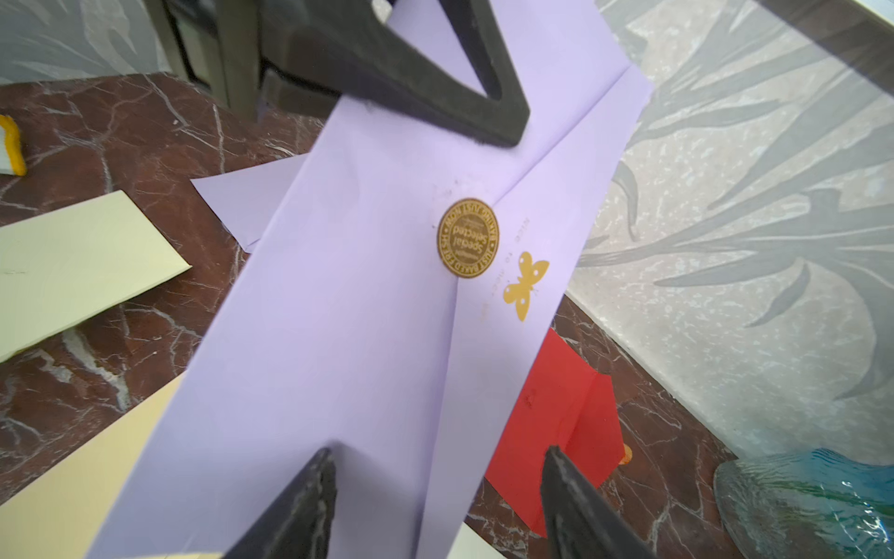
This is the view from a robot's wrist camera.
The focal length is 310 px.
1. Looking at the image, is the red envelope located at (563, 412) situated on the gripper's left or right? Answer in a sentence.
Horizontally, the red envelope located at (563, 412) is offset from the gripper to the right.
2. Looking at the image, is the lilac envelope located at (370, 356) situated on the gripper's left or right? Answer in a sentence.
Horizontally, the lilac envelope located at (370, 356) is offset from the gripper to the left.
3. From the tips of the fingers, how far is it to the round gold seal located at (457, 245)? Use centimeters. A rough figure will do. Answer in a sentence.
Distance from the claw tips to the round gold seal located at (457, 245) is estimated at 6 cm.
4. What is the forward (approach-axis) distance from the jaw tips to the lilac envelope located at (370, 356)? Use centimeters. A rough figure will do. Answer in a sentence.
The forward offset of the lilac envelope located at (370, 356) from the gripper's fingertips along the approach axis is 1 cm.
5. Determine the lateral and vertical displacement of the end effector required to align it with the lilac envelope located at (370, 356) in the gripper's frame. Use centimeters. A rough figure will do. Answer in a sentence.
The in-plane displacement from the gripper axis to the lilac envelope located at (370, 356) amounts to 2 cm left and 3 cm up.
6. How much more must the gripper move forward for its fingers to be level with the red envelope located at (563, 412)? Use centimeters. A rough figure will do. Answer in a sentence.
In the pointing direction, the distance still to close between the jaws and the red envelope located at (563, 412) is 22 cm.
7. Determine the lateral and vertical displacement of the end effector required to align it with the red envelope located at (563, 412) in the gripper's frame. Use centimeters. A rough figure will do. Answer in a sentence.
The alignment correction needed for the red envelope located at (563, 412) in the end effector's frame is 15 cm right and 22 cm down.
